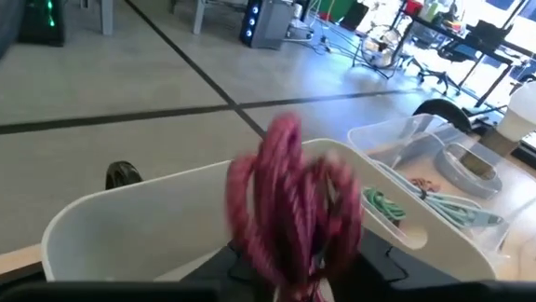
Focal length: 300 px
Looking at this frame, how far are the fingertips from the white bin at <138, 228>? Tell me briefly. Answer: Close to 7.5 cm.
